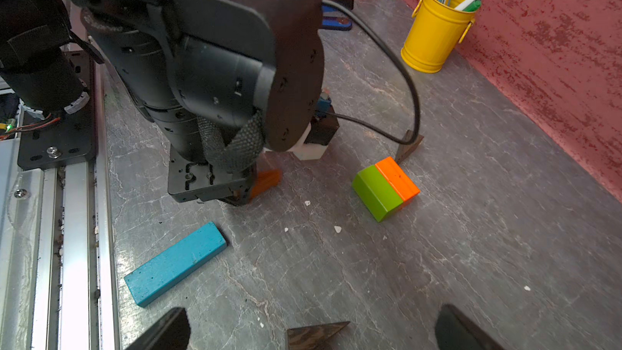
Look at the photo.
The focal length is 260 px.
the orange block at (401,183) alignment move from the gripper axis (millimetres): 117 to the right, 67 down
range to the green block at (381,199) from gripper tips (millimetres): 238
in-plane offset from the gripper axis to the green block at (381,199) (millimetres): 85 to the right, 75 down
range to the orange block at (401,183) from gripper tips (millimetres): 270
